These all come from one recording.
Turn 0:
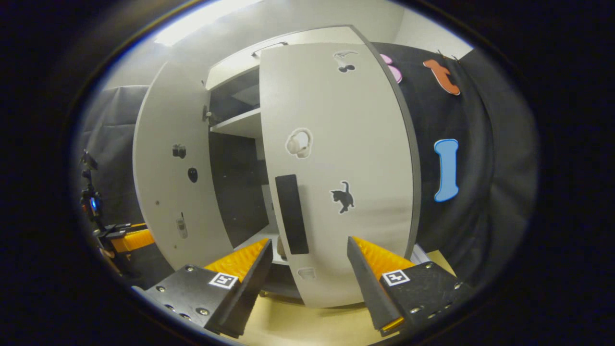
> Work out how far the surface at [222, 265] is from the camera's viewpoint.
approximately 8.3 cm
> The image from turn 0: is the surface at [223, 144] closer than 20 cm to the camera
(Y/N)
N
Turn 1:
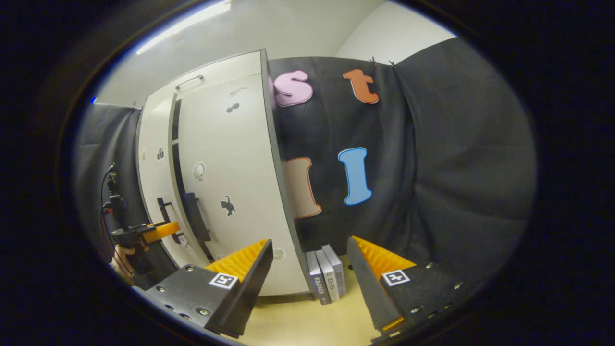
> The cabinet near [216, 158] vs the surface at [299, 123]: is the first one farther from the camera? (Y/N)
N
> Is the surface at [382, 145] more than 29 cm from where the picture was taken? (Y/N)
Y
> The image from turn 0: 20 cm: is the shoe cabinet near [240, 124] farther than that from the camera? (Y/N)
Y
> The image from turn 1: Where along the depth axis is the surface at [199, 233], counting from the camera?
approximately 31.6 cm
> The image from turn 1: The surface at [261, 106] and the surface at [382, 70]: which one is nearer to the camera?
the surface at [261, 106]
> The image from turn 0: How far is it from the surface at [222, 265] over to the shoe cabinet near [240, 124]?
approximately 43.8 cm
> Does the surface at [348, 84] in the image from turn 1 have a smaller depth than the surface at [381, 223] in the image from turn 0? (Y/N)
N
